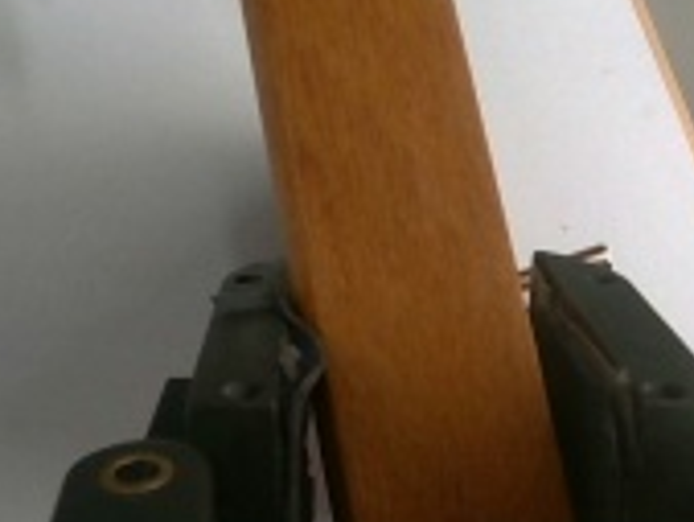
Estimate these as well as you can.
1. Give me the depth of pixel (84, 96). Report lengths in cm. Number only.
21.6
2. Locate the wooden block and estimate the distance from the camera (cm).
(408, 322), 9.0 cm
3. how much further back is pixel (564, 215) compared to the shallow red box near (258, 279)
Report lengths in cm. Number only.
shallow red box not found
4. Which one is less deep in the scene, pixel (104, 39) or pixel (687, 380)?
pixel (687, 380)
